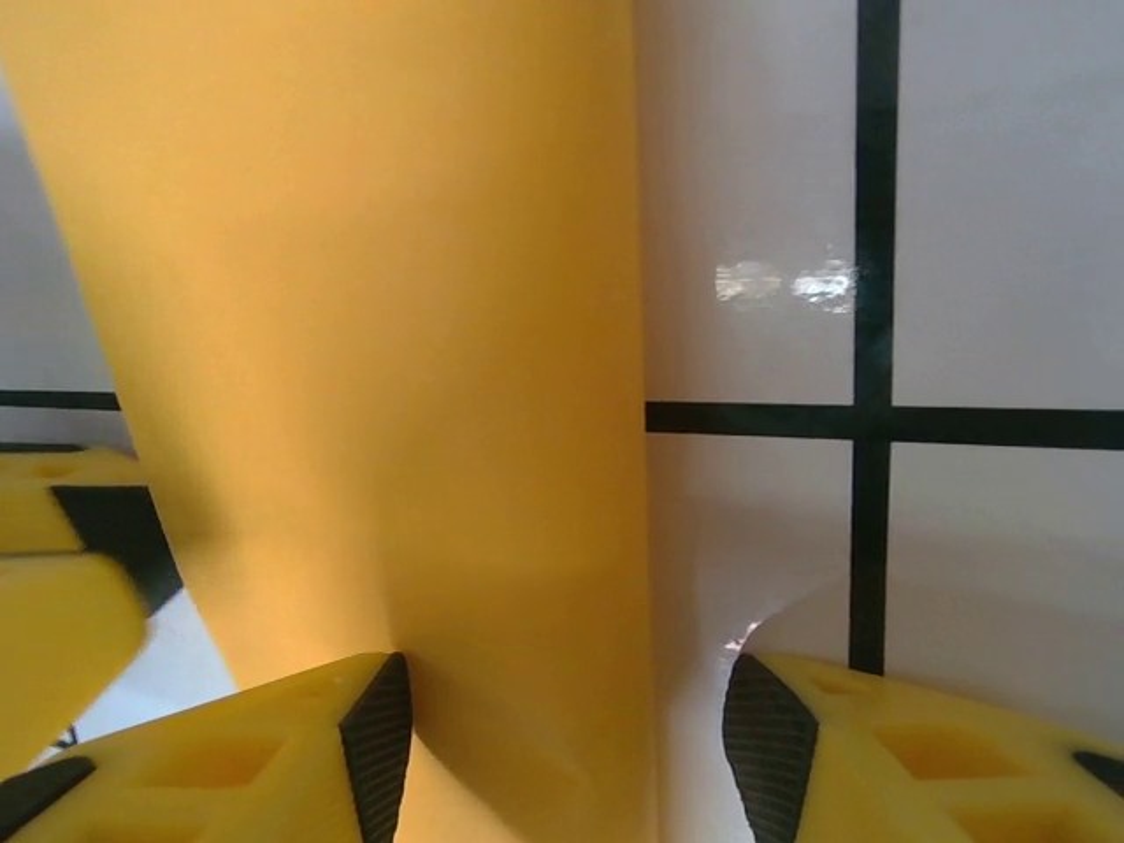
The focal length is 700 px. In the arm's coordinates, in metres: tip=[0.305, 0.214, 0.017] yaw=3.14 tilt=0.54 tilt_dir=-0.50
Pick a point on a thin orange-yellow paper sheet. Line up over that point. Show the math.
Thin orange-yellow paper sheet: pixel (348, 215)
Spot straight below the gripper: (576, 685)
Offset right in the picture ≈ -0.025 m
Offset up in the picture ≈ 0.061 m
Picture right, in the arm's axes = (cos(yaw), sin(yaw)) = (cos(3.14), sin(3.14)) = (-1.000, 0.002)
Picture up, in the arm's axes = (-sin(yaw), cos(yaw)) = (-0.002, -1.000)
Move = offset right * picture right + offset up * picture up = -0.025 * (-1.000, 0.002) + 0.061 * (-0.002, -1.000) = (0.025, -0.061) m
New position = tip + move = (0.305, 0.214) + (0.025, -0.061) = (0.330, 0.153) m
Distance to move = sqrt(0.025^2 + (-0.061)^2) = 0.066 m
Lined up to begin with (within 0.02 m)? 0.066 >= 0.02, so no
